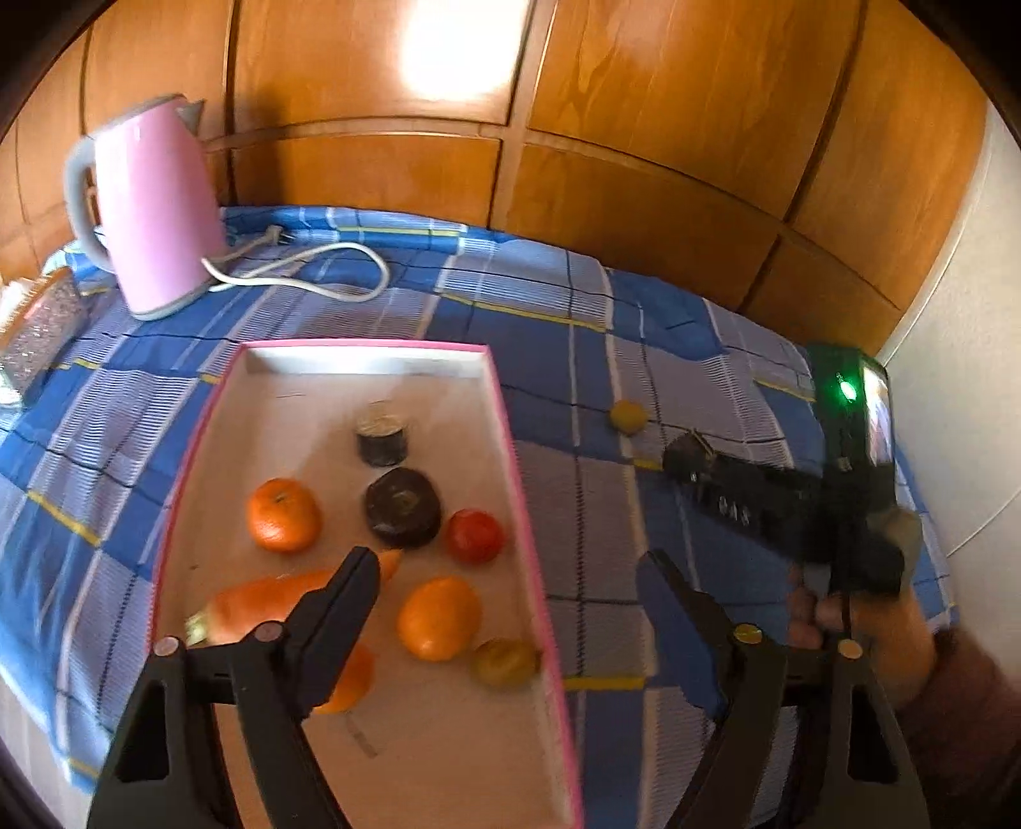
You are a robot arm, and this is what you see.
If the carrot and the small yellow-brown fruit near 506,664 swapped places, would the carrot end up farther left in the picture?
No
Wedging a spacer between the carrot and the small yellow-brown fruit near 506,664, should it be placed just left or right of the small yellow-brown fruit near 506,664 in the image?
Left
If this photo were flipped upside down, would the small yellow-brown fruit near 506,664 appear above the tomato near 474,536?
Yes
